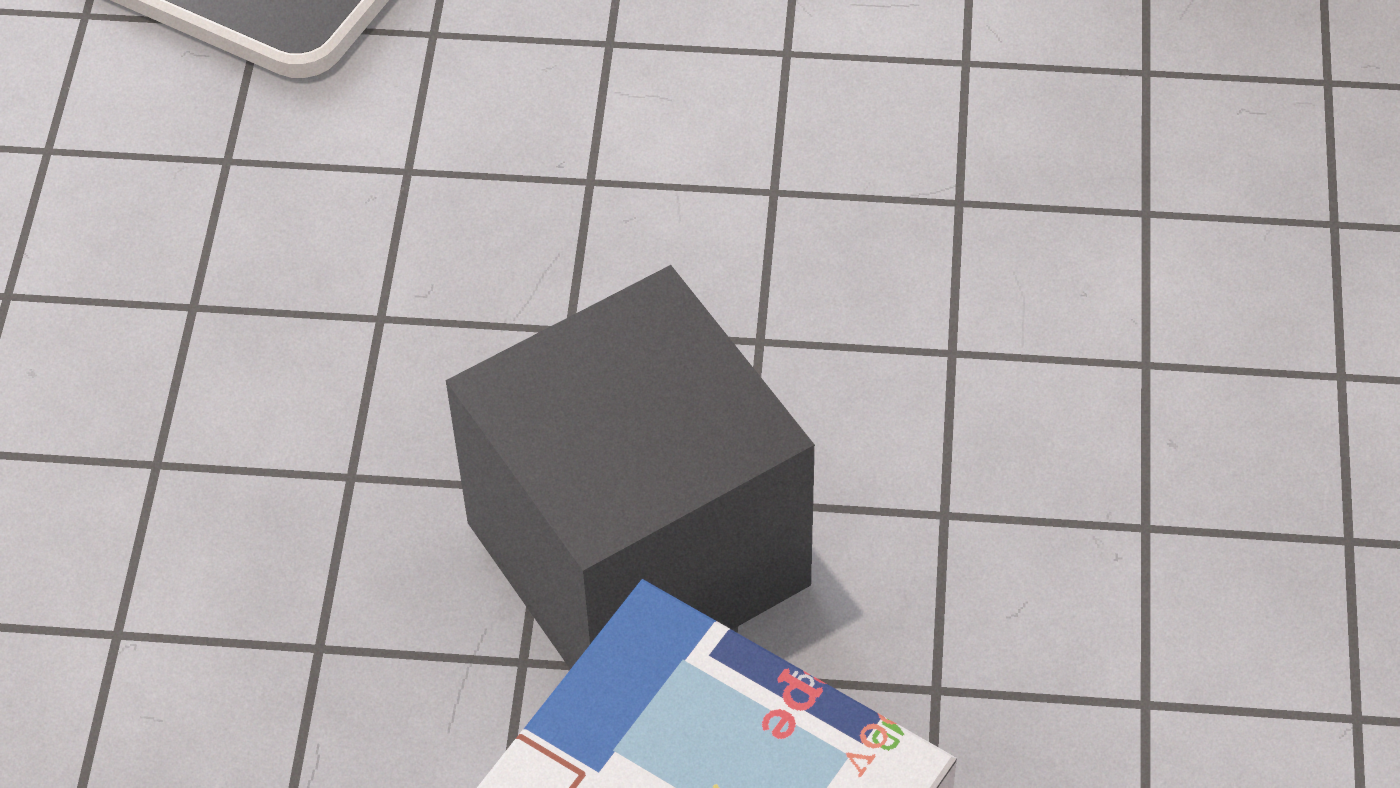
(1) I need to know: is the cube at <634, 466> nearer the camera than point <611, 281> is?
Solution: Yes
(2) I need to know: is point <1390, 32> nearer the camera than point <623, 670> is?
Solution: No
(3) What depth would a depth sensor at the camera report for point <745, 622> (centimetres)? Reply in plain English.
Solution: Depth: 61.5 cm.
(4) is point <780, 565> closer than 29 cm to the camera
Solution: No
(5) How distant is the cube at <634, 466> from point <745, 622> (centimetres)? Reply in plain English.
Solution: Around 5.8 cm, point to point.
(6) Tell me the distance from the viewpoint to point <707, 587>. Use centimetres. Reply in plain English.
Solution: It's about 59.4 cm away.
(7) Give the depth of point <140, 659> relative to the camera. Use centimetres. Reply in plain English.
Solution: I'd say 61.2 cm.
